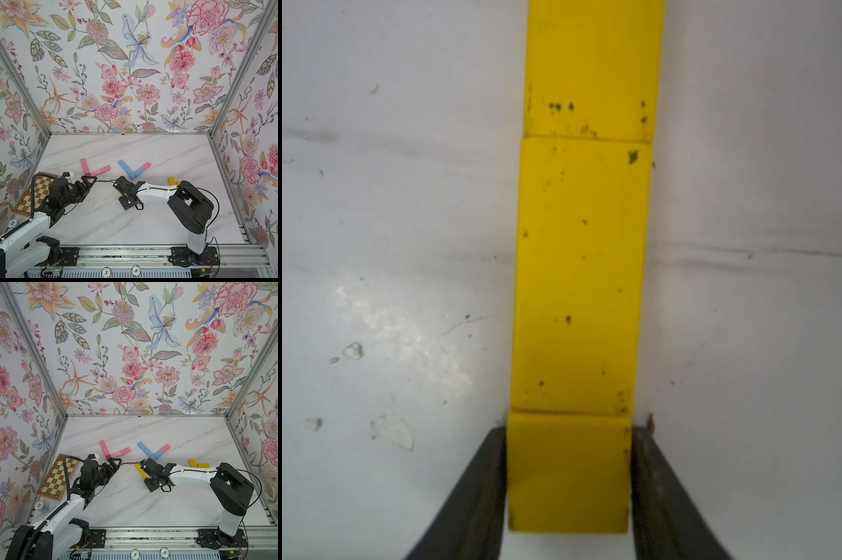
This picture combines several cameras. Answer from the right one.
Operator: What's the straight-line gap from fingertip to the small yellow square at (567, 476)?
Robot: 1.3 cm.
